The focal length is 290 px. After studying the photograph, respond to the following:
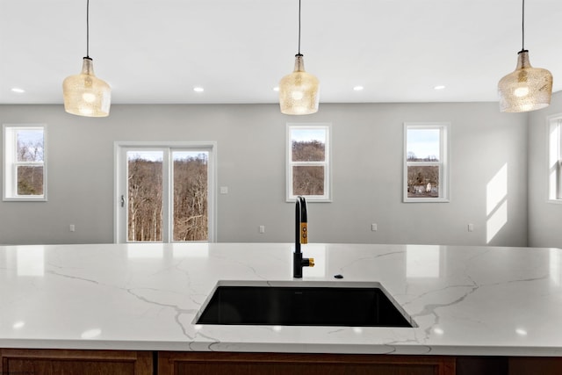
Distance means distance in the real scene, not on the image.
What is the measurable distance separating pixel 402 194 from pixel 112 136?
192 inches

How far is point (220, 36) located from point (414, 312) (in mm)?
2699

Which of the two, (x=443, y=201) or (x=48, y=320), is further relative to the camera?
(x=443, y=201)

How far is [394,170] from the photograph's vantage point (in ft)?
15.7

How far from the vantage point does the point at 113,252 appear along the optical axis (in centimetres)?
154

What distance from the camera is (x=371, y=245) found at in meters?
1.76

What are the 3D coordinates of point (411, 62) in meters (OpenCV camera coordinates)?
(1.45, -1.39, 3.25)

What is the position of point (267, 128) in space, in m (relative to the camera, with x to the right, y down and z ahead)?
(-0.22, -0.97, 4.81)

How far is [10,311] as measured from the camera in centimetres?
81

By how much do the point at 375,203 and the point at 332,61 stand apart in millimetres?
2517

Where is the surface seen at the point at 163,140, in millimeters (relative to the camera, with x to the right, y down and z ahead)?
(-1941, -785, 4832)

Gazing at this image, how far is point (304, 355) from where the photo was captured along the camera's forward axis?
693mm

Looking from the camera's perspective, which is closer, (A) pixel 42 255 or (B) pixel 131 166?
(A) pixel 42 255

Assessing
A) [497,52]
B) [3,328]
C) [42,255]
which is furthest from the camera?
[497,52]

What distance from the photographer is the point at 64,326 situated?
73 cm

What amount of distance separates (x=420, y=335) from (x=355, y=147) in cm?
432

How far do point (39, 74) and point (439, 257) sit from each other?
4.60 m

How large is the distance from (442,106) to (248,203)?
352 centimetres

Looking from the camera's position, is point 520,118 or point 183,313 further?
point 520,118

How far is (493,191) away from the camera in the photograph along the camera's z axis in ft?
15.5

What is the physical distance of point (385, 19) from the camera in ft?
7.91

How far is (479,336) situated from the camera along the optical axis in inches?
27.2

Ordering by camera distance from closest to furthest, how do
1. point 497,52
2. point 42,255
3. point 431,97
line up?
point 42,255, point 497,52, point 431,97
